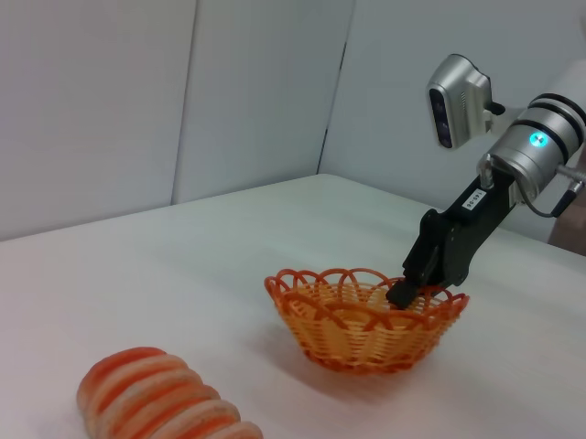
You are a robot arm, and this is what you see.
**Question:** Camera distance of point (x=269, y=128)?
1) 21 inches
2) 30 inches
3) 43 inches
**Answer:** 2)

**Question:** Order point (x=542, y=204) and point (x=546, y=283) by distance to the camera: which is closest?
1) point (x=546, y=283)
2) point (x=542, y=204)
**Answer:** 1)

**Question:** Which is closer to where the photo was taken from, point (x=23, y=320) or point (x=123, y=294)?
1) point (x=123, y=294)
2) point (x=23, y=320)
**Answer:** 2)

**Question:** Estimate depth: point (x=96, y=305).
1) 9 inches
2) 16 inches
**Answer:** 2)

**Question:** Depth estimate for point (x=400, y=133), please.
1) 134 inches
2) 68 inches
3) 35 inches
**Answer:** 3)

